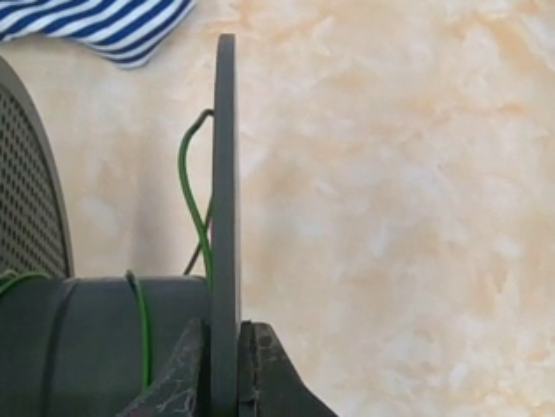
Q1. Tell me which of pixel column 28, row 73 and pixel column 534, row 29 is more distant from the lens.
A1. pixel column 534, row 29

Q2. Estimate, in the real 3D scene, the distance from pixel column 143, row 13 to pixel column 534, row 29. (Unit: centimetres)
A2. approximately 24.5 centimetres

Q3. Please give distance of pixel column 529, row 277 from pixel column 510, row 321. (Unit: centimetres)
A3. approximately 2.9 centimetres

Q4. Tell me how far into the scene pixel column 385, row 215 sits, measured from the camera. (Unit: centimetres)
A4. approximately 42.9 centimetres

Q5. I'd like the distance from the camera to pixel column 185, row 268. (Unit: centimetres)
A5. approximately 40.0 centimetres

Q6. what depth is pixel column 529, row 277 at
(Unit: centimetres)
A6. approximately 43.5 centimetres

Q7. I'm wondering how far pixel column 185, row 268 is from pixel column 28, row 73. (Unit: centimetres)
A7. approximately 13.7 centimetres

